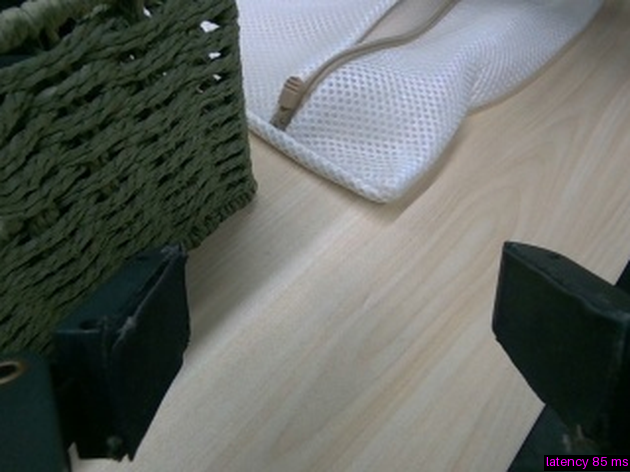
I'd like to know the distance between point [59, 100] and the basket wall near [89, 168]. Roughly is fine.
1in
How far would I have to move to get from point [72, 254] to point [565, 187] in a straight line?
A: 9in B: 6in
A
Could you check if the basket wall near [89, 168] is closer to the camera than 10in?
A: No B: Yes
B
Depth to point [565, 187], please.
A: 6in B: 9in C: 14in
B
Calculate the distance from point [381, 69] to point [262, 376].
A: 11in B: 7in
B
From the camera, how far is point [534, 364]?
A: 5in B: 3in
B
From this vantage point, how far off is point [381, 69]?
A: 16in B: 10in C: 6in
B
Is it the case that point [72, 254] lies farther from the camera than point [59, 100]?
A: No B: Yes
B
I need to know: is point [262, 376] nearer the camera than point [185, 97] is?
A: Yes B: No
B
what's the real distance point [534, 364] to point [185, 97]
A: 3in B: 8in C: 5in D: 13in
C
